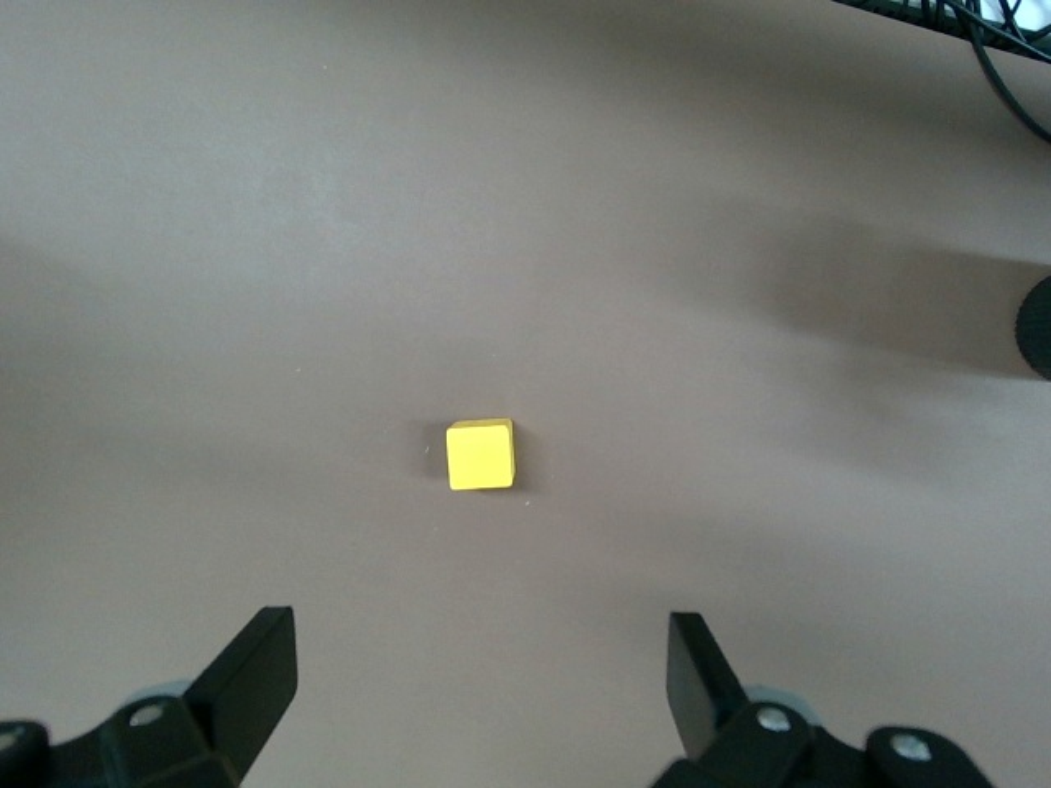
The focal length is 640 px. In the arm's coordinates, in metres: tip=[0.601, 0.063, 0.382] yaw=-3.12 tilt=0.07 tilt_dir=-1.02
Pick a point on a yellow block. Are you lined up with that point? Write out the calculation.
Yellow block: pixel (480, 447)
Where the gripper would land: (528, 440)
Gap right in the image ≈ -0.037 m
Gap up in the image ≈ 0.001 m
Image right, in the arm's axes = (cos(yaw), sin(yaw)) = (cos(-3.12), sin(-3.12)) = (-1.000, -0.022)
Image up, in the arm's axes = (-sin(yaw), cos(yaw)) = (0.022, -1.000)
Move = gap right × image right + gap up × image up = -0.037 × (-1.000, -0.022) + 0.001 × (0.022, -1.000) = (0.037, 0.000) m
New position = tip + move = (0.601, 0.063) + (0.037, 0.000) = (0.638, 0.063) m
Distance to move = √(0.037² + 0.000²) = 0.037 m
Lined up (within 0.02 m)? 0.037 ≥ 0.02, so no
